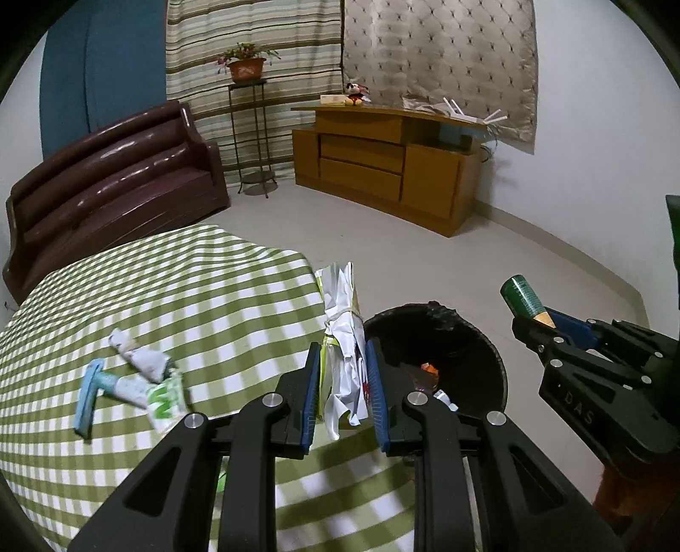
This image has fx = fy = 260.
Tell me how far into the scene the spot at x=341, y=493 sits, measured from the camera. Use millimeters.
around 105 millimetres
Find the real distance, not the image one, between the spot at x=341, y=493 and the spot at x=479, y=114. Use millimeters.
around 1792 millimetres
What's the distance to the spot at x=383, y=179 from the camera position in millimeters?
around 1458 millimetres
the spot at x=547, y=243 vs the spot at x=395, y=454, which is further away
the spot at x=547, y=243
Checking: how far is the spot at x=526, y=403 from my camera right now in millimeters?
around 656 millimetres
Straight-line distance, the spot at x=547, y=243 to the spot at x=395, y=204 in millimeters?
around 1073 millimetres
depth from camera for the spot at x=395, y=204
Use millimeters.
around 1499 millimetres
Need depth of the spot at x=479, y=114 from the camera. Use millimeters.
around 1198 millimetres
